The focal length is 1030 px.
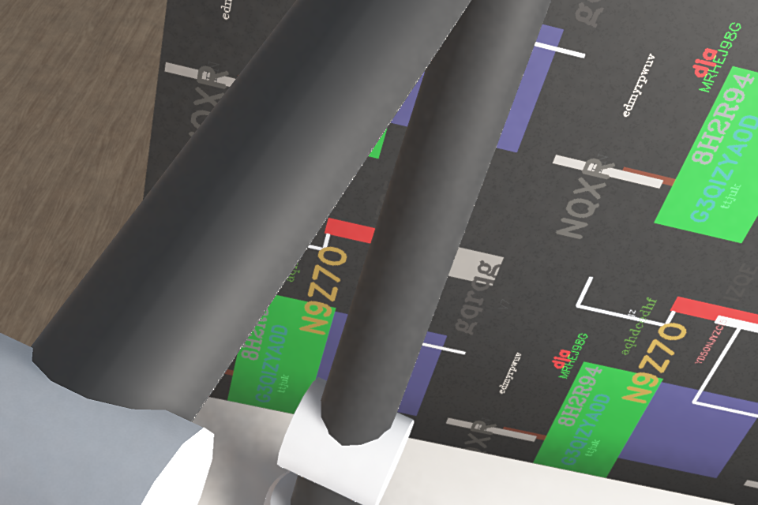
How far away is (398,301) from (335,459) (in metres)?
0.14

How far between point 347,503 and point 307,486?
0.03 m

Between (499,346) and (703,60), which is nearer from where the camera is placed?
(703,60)

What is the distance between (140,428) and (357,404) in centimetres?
41.6

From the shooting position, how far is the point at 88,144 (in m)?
2.65

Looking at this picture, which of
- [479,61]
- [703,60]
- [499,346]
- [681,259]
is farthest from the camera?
[499,346]

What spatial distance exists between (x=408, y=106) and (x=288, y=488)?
0.32 m

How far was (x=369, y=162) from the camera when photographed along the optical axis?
875mm

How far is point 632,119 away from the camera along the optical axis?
0.84 metres

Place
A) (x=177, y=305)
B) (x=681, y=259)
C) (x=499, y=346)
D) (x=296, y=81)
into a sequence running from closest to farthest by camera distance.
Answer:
(x=177, y=305) → (x=296, y=81) → (x=681, y=259) → (x=499, y=346)

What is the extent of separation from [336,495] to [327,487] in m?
0.02

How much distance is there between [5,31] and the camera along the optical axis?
9.775 ft

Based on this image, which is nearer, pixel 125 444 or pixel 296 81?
pixel 125 444

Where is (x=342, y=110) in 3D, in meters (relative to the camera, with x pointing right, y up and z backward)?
(-0.012, 0.048, -0.350)

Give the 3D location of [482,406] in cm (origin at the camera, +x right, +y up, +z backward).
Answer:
(10.6, -15.7, -104.6)

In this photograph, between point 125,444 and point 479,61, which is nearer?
point 125,444

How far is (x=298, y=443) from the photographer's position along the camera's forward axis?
725 mm

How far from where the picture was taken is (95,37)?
3072 mm

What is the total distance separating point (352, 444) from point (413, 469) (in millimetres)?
197

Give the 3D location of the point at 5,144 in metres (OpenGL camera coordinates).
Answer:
(-0.931, 0.270, -2.564)

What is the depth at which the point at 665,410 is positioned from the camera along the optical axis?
3.400ft

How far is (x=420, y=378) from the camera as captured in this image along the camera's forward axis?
1.03m

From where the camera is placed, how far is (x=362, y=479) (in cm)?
72.0
